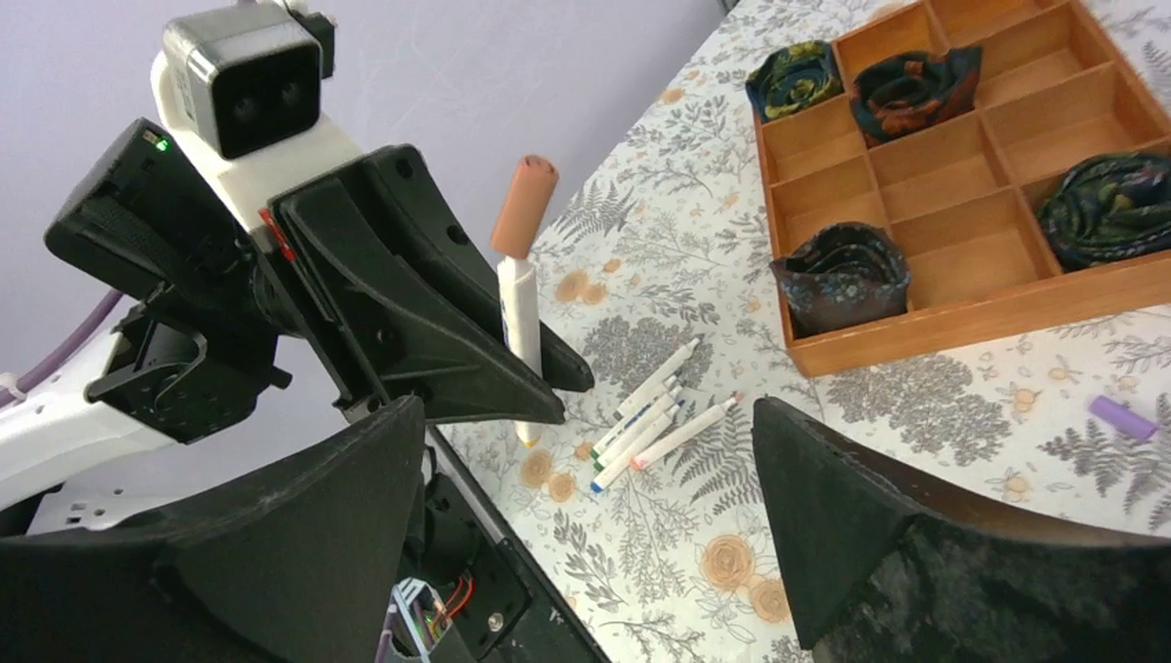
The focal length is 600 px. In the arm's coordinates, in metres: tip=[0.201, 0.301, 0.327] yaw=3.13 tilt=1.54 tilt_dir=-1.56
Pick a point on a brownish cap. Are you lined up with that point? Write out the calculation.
Brownish cap: at (535, 180)
Where the gripper would land if it went straight down: (878, 635)
Error right in the picture ≈ -0.002 m
Error up in the picture ≈ 0.063 m
Picture right, in the arm's axes = (cos(yaw), sin(yaw)) = (cos(3.13), sin(3.13)) = (-1.000, 0.012)
Picture up, in the arm's axes = (-sin(yaw), cos(yaw)) = (-0.012, -1.000)
Move = error right × picture right + error up × picture up = -0.002 × (-1.000, 0.012) + 0.063 × (-0.012, -1.000) = (0.001, -0.063) m
New position = tip + move = (0.201, 0.301) + (0.001, -0.063) = (0.202, 0.238) m
Length of the move = √(0.001² + (-0.063)²) = 0.063 m
Lined up (within 0.02 m)? 0.063 ≥ 0.02, so no
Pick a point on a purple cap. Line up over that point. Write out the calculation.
Purple cap: at (1120, 417)
Where the gripper would land if it went straight down: (878, 635)
Error right in the picture ≈ 0.164 m
Error up in the picture ≈ 0.099 m
Picture right, in the arm's axes = (cos(yaw), sin(yaw)) = (cos(3.13), sin(3.13)) = (-1.000, 0.012)
Picture up, in the arm's axes = (-sin(yaw), cos(yaw)) = (-0.012, -1.000)
Move = error right × picture right + error up × picture up = 0.164 × (-1.000, 0.012) + 0.099 × (-0.012, -1.000) = (-0.165, -0.097) m
New position = tip + move = (0.201, 0.301) + (-0.165, -0.097) = (0.036, 0.204) m
Length of the move = √((-0.165)² + (-0.097)²) = 0.191 m
Lined up before moving (within 0.02 m)? 0.191 ≥ 0.02, so no
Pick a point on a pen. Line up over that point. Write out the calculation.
Pen: at (717, 410)
Where the gripper would land if it went straight down: (878, 635)
Error right in the picture ≈ -0.078 m
Error up in the picture ≈ 0.177 m
Picture right, in the arm's axes = (cos(yaw), sin(yaw)) = (cos(3.13), sin(3.13)) = (-1.000, 0.012)
Picture up, in the arm's axes = (-sin(yaw), cos(yaw)) = (-0.012, -1.000)
Move = error right × picture right + error up × picture up = -0.078 × (-1.000, 0.012) + 0.177 × (-0.012, -1.000) = (0.076, -0.178) m
New position = tip + move = (0.201, 0.301) + (0.076, -0.178) = (0.277, 0.123) m
Length of the move = √(0.076² + (-0.178)²) = 0.194 m
Lined up before moving (within 0.02 m)? 0.194 ≥ 0.02, so no
